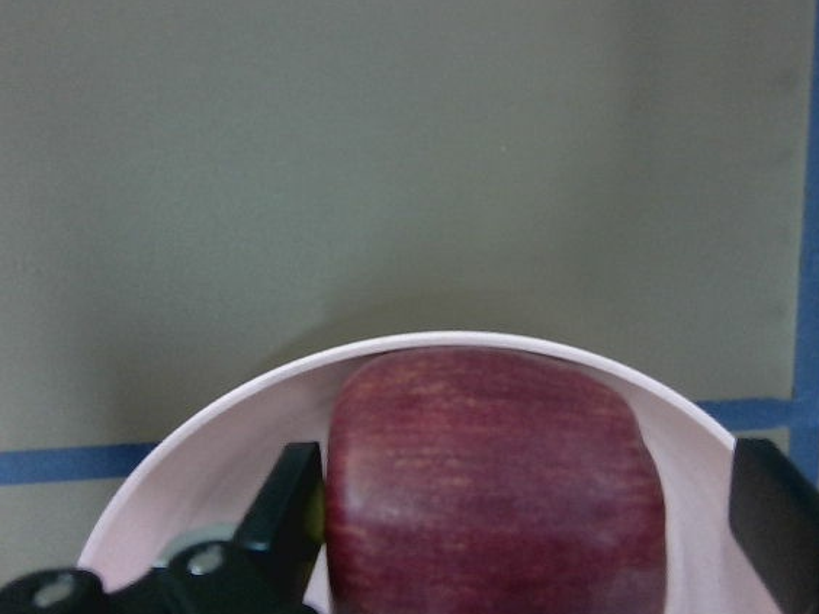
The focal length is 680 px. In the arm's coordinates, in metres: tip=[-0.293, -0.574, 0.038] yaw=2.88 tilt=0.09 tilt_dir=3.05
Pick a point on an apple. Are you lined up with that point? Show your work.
Apple: at (492, 502)
Spot straight below the gripper: (525, 461)
Offset right in the picture ≈ -0.010 m
Offset up in the picture ≈ 0.008 m (measured in the arm's xy plane; from this camera angle, the point appears below the landing spot)
Picture right, in the arm's axes = (cos(yaw), sin(yaw)) = (cos(2.88), sin(2.88)) = (-0.966, 0.259)
Picture up, in the arm's axes = (-sin(yaw), cos(yaw)) = (-0.259, -0.966)
Move = offset right × picture right + offset up × picture up = -0.010 × (-0.966, 0.259) + 0.008 × (-0.259, -0.966) = (0.008, -0.010) m
New position = tip + move = (-0.293, -0.574) + (0.008, -0.010) = (-0.285, -0.584) m
Distance to move = √(0.008² + (-0.010)²) = 0.013 m
Lined up (within 0.02 m)? 0.013 < 0.02, so yes
